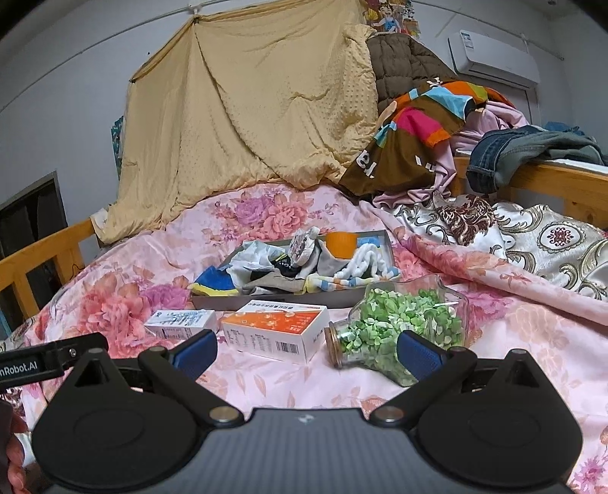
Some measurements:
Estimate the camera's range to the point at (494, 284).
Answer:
The estimated depth of the point at (494, 284) from the camera is 31.9 cm.
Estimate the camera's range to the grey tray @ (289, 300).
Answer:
The estimated depth of the grey tray @ (289, 300) from the camera is 42.6 cm.
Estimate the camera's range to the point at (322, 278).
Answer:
The estimated depth of the point at (322, 278) from the camera is 40.2 cm.
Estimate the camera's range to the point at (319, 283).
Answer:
The estimated depth of the point at (319, 283) from the camera is 39.9 cm.
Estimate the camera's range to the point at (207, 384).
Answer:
The estimated depth of the point at (207, 384) from the camera is 28.9 cm.
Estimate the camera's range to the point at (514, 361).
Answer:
The estimated depth of the point at (514, 361) from the camera is 6.9 cm.
